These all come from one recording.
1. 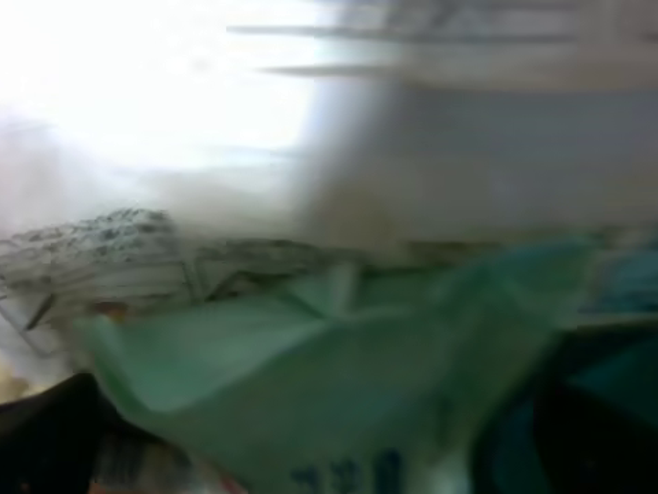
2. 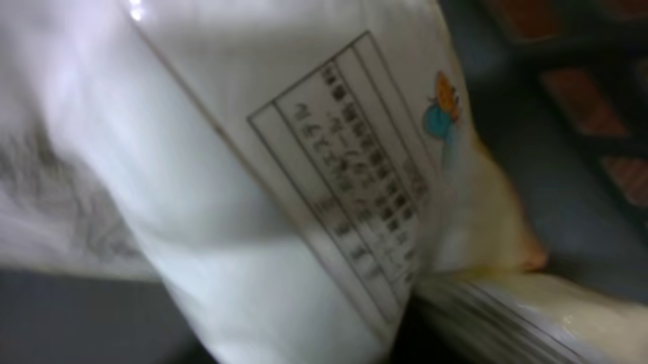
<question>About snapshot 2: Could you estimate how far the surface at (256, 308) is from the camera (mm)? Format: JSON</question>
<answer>{"value_mm": 66}</answer>
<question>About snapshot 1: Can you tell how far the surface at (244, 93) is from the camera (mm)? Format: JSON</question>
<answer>{"value_mm": 70}</answer>
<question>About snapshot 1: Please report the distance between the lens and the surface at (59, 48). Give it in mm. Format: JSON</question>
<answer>{"value_mm": 63}</answer>
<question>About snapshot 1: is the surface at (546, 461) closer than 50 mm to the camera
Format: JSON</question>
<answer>{"value": false}</answer>
